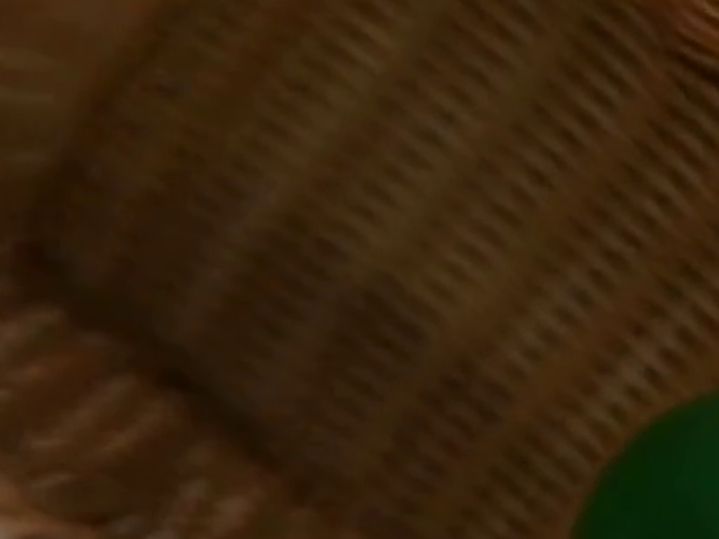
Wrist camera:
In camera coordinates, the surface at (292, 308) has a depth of 253 mm.
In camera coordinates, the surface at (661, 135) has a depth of 252 mm.
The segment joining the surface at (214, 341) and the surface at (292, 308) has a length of 20 mm.
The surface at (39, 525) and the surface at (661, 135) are 160 mm apart.
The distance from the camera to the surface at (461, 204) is 253 mm.
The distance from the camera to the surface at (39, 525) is 205 mm.
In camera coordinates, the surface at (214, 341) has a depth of 254 mm.
